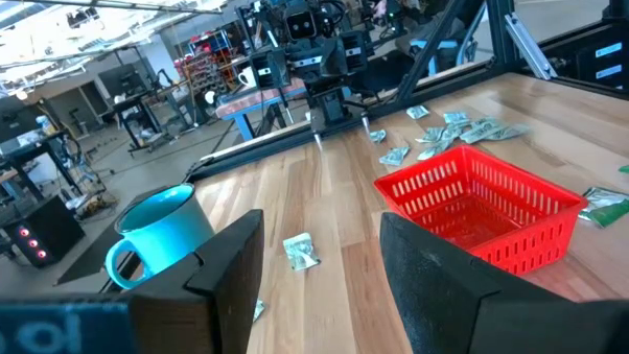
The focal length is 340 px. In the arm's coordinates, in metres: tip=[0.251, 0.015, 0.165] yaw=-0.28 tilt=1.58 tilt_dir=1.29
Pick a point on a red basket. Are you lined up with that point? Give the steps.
Red basket: at (490, 208)
Going straight down, the gripper lands: below the image
Gap right in the image ≈ 0.138 m
Gap up in the image ≈ 0.215 m
Image right, in the arm's axes = (cos(yaw), sin(yaw)) = (cos(-0.28), sin(-0.28)) = (0.961, -0.276)
Image up, in the arm's axes = (-sin(yaw), cos(yaw)) = (0.276, 0.961)
Move = gap right × image right + gap up × image up = 0.138 × (0.961, -0.276) + 0.215 × (0.276, 0.961) = (0.192, 0.169) m
Target = tip + move = (0.251, 0.015) + (0.192, 0.169) = (0.443, 0.184) m
Distance to move = √(0.192² + 0.169²) = 0.256 m
Lined up (within 0.02 m)? 0.256 ≥ 0.02, so no
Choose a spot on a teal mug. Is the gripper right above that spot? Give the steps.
Teal mug: at (163, 227)
Going straight down, the gripper lands: below the image
Gap right in the image ≈ -0.215 m
Gap up in the image ≈ 0.266 m
Image right, in the arm's axes = (cos(yaw), sin(yaw)) = (cos(-0.28), sin(-0.28)) = (0.961, -0.276)
Image up, in the arm's axes = (-sin(yaw), cos(yaw)) = (0.276, 0.961)
Move = gap right × image right + gap up × image up = -0.215 × (0.961, -0.276) + 0.266 × (0.276, 0.961) = (-0.133, 0.315) m
Target = tip + move = (0.251, 0.015) + (-0.133, 0.315) = (0.118, 0.330) m
Distance to move = √((-0.133)² + 0.315²) = 0.342 m
Lined up (within 0.02 m)? 0.342 ≥ 0.02, so no
